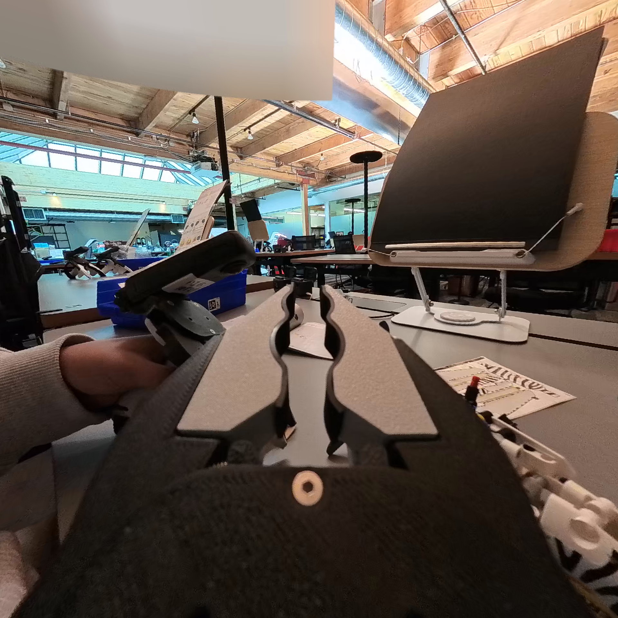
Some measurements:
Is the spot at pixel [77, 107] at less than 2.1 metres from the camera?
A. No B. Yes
A

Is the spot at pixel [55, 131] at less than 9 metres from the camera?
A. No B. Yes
B

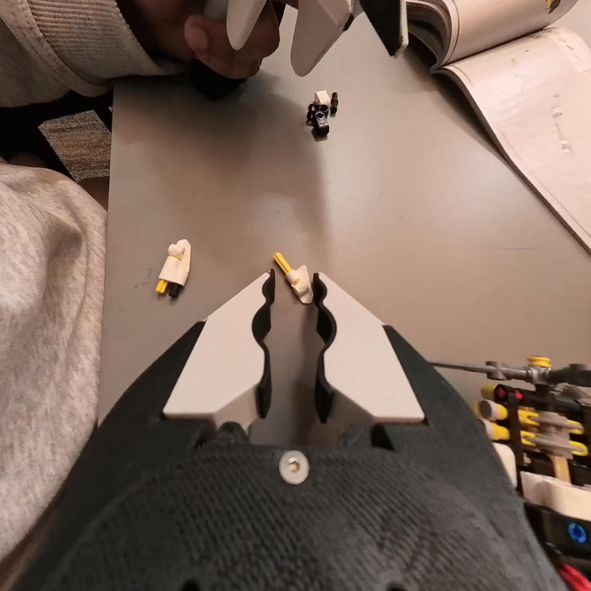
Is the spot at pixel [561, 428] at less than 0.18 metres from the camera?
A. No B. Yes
B

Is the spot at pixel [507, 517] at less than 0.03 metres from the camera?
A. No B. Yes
A

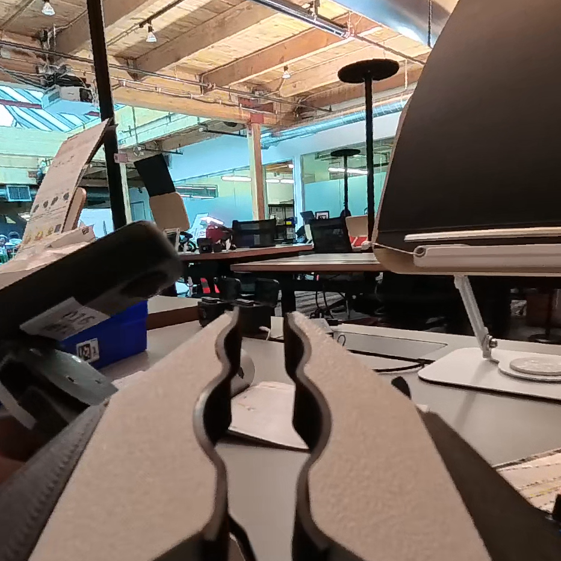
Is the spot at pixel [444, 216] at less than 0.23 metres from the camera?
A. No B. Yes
A

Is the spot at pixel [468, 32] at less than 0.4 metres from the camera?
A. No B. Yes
A

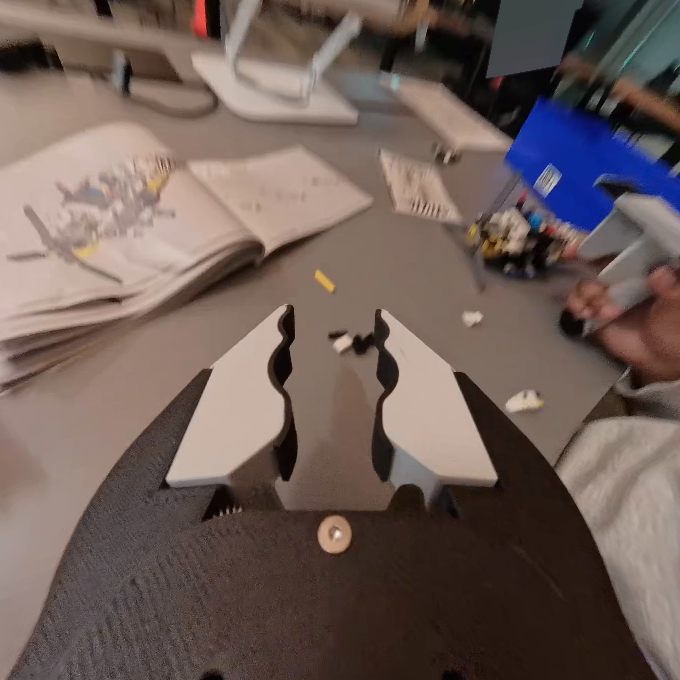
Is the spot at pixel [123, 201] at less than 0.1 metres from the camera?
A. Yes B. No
B

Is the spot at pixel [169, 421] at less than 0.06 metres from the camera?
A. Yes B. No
B

